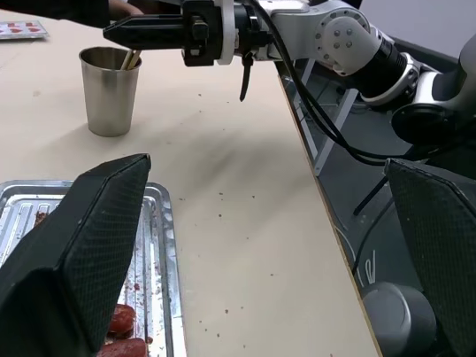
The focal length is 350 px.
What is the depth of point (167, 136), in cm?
40.6
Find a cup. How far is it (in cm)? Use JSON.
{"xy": [109, 87], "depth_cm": 35.4}
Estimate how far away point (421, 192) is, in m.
0.08
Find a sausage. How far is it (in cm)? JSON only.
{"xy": [123, 317], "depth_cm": 21.1}
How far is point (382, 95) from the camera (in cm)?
38.2
